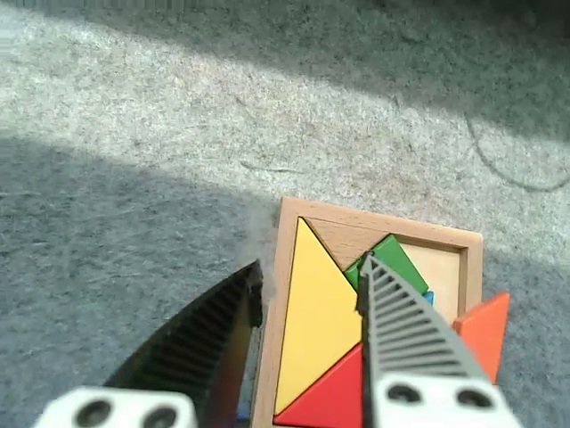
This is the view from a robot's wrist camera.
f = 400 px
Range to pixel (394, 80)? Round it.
Approximately 25cm

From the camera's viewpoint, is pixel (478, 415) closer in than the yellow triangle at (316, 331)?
Yes

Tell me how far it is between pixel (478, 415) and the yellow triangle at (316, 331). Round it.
Approximately 14cm

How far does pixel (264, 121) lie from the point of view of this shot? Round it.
Approximately 23cm

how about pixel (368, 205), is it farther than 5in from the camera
Yes

